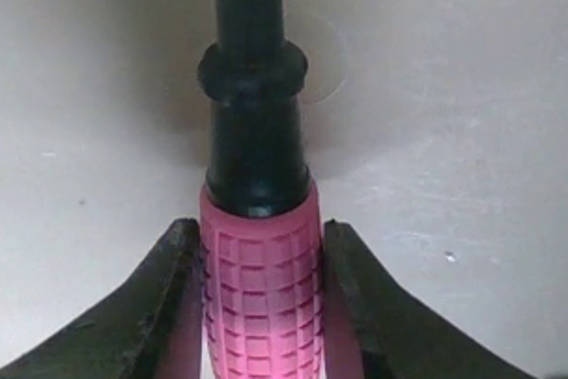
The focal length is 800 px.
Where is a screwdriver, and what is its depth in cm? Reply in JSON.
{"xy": [262, 322], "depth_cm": 13.4}
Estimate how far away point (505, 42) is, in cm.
14.4
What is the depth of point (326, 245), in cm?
13.0
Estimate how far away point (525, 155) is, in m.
0.156
